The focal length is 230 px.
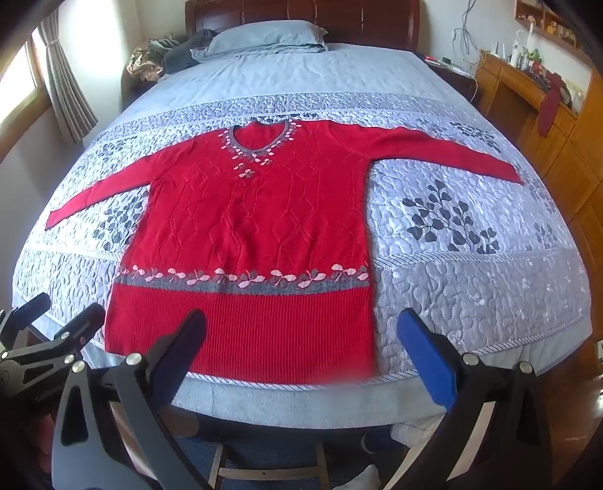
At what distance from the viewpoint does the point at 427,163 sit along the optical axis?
0.40 m

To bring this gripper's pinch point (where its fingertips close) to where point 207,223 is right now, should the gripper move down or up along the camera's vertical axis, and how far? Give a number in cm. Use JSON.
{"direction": "up", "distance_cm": 7.6}

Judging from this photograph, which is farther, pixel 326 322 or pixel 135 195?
pixel 135 195

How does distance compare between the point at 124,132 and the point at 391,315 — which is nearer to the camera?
the point at 391,315

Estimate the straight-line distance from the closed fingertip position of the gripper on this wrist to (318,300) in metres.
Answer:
0.15

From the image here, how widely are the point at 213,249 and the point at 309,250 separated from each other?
135mm

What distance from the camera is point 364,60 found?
0.87m

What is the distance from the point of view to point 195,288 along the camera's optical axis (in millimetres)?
282

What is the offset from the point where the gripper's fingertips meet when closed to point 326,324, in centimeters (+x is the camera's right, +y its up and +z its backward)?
(2.8, -5.1, -12.8)

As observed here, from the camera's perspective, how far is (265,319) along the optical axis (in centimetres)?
26.4

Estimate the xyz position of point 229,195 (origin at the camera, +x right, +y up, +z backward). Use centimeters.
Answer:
(-12.6, 9.2, -38.2)

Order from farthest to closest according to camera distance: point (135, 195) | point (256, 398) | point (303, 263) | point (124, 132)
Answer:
point (124, 132) → point (135, 195) → point (303, 263) → point (256, 398)

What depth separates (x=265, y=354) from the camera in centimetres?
24.4

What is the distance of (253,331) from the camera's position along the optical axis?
0.26 metres

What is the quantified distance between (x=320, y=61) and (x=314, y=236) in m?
1.03

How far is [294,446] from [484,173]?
889mm

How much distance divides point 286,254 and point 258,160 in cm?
24.1

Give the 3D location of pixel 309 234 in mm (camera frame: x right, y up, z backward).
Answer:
(11, 19, -322)

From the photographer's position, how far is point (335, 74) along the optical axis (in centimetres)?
74.7

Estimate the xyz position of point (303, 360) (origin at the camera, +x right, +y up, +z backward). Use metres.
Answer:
(0.002, -0.126, -0.239)

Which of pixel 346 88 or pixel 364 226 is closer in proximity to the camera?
pixel 364 226

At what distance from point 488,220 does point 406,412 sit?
352 mm

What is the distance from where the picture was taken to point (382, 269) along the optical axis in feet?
0.95

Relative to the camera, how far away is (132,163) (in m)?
0.48

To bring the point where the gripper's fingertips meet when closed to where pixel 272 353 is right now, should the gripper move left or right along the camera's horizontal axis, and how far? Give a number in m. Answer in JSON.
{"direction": "left", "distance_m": 0.034}

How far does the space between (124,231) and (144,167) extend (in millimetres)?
216

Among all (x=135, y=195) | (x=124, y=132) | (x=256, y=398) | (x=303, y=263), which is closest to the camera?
(x=256, y=398)
